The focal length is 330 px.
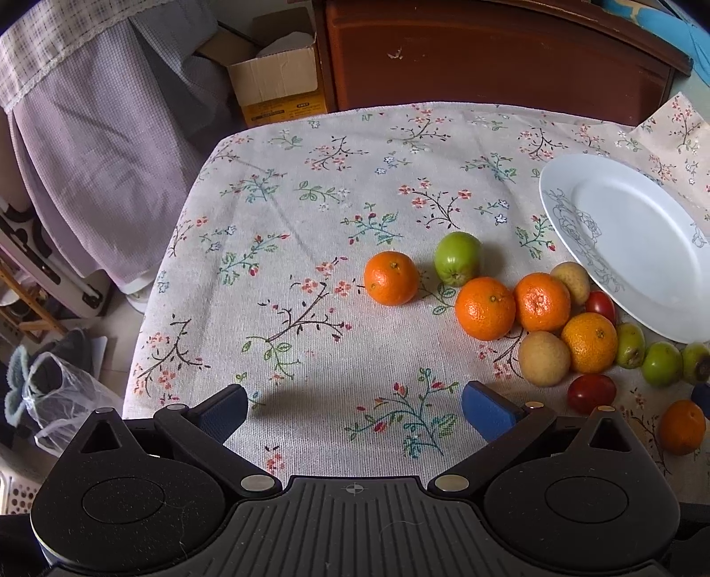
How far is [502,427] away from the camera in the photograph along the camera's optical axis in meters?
0.105

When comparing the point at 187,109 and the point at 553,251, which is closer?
the point at 553,251

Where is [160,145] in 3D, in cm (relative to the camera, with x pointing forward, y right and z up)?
(35.6, -26.6, 22.0)

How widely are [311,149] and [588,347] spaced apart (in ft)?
0.911

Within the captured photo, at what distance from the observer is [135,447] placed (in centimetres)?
6.2

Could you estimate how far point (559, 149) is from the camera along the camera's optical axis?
25.9 cm

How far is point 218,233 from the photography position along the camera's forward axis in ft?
0.760

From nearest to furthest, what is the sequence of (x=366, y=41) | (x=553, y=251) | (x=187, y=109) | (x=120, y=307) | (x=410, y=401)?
1. (x=410, y=401)
2. (x=553, y=251)
3. (x=366, y=41)
4. (x=187, y=109)
5. (x=120, y=307)

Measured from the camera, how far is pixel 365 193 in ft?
0.800

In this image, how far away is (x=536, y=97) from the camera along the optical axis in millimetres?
282

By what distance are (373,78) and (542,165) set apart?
188 millimetres

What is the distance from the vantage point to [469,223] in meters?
0.215

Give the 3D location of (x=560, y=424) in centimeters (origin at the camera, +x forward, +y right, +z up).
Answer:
(8.1, 6.2, -3.6)

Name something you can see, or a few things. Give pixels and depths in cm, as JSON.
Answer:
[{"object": "plate", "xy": [634, 253], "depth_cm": 18.7}, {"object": "cardboard box", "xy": [277, 84], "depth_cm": 38.1}, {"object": "green fruit", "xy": [458, 259], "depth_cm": 17.2}, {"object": "purple hanging cloth", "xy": [102, 146], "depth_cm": 31.6}]

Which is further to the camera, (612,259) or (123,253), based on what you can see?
(123,253)

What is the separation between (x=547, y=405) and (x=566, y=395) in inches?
0.51

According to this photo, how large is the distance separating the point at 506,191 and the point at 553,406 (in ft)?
0.556

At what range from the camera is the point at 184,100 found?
34.7 centimetres
